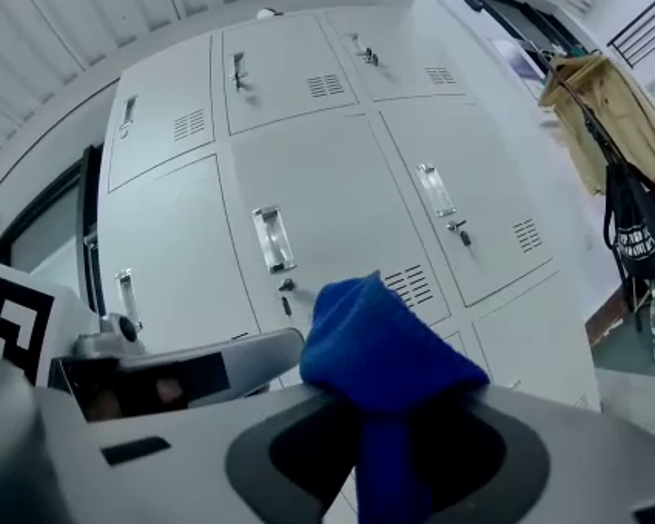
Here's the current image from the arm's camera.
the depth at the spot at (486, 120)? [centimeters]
41.2 centimeters
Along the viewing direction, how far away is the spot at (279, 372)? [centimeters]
15.1 centimeters
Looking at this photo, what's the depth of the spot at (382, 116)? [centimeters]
41.6 centimeters
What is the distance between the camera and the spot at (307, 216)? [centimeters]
38.2 centimeters
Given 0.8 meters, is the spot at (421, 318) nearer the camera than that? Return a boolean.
true
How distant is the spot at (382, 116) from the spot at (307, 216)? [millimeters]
260 millimeters
